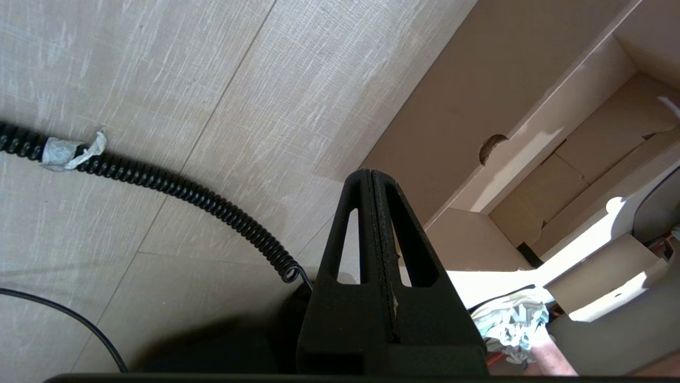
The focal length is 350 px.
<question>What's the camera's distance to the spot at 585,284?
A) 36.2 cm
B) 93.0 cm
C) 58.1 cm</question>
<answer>B</answer>
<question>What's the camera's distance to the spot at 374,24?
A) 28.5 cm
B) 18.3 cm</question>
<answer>A</answer>
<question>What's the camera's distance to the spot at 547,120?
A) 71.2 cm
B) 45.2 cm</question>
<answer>B</answer>
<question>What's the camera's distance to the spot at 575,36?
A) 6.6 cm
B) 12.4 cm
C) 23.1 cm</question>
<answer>C</answer>
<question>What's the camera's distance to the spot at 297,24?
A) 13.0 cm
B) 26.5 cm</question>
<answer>B</answer>
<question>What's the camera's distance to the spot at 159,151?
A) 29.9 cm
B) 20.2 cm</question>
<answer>A</answer>
